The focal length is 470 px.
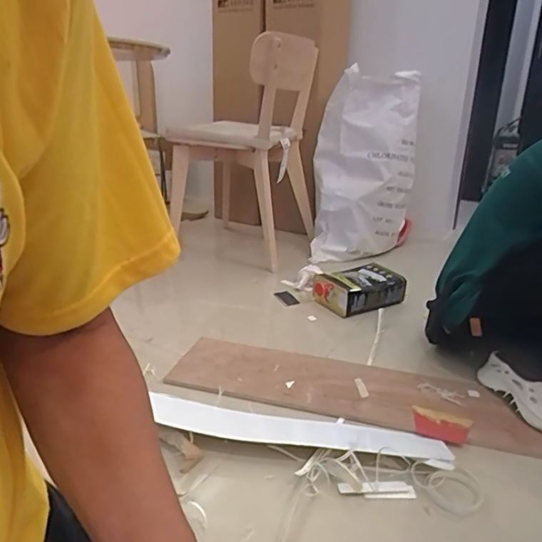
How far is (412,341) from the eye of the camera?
1.38m

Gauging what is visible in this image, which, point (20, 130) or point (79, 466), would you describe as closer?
point (20, 130)

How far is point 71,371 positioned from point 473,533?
69.9 centimetres

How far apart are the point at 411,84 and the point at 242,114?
69.6 cm

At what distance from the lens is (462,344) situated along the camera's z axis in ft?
3.76

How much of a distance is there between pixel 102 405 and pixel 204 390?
73.7 cm

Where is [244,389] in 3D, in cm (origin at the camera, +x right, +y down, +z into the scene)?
(-5.8, 26.5, 104.6)

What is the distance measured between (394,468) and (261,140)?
1.16 metres

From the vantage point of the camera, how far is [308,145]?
192.4cm

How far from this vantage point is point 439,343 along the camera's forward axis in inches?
47.05

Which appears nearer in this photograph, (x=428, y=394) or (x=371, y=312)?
(x=428, y=394)

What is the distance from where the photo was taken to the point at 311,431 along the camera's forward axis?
949mm

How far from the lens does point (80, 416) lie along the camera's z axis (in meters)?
0.30

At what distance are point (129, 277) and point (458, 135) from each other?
1959mm

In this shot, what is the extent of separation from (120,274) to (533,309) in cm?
91.8

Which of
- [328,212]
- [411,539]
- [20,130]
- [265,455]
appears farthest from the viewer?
[328,212]

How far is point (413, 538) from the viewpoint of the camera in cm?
72.5

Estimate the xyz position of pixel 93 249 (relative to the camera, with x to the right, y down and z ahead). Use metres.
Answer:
(-0.115, -0.014, 0.302)

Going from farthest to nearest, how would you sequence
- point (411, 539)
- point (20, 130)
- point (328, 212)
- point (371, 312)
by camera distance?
point (328, 212) → point (371, 312) → point (411, 539) → point (20, 130)

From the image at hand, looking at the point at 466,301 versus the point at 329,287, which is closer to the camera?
the point at 466,301

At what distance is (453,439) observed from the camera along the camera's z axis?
0.92m

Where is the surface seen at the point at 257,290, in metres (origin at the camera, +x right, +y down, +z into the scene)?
(-0.057, 0.081, 1.933)

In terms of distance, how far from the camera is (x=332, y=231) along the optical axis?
181.1 cm
